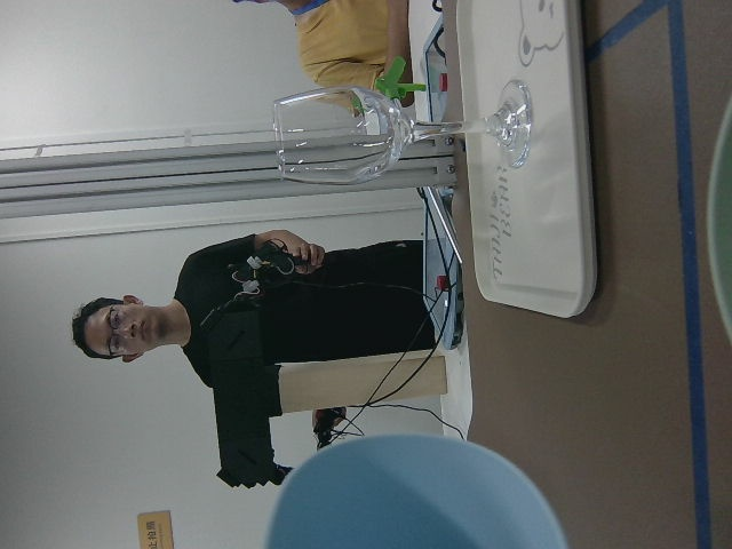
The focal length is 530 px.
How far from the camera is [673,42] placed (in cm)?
24.9

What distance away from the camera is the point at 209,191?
0.597m

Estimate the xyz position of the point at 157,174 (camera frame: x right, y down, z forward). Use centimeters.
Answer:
(-23.0, -11.4, 58.5)

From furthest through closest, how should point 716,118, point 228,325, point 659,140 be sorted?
point 228,325 > point 659,140 > point 716,118

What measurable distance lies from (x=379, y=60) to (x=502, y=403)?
1.166 meters

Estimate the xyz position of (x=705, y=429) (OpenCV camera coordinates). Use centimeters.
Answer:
(16.0, 7.2, 25.1)

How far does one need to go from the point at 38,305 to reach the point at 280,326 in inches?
57.86

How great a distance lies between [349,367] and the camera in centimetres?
124.5

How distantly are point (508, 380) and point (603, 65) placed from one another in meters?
0.305

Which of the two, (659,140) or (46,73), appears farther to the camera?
(46,73)

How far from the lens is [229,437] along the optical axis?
1.215 meters

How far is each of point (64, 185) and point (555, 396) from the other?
1.763 ft

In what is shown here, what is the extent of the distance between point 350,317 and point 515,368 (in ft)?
3.563

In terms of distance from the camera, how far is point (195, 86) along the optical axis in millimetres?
2425

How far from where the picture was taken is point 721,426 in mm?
240

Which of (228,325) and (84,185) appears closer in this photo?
(84,185)

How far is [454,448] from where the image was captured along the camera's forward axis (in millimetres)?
206

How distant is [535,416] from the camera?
1.505 feet

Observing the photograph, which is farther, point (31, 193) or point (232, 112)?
point (232, 112)

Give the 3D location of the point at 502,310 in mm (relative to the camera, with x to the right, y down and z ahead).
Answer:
(132, 32, 516)

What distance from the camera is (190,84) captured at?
242.3 cm

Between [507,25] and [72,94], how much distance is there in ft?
8.218

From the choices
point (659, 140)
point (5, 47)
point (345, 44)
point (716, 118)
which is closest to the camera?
point (716, 118)
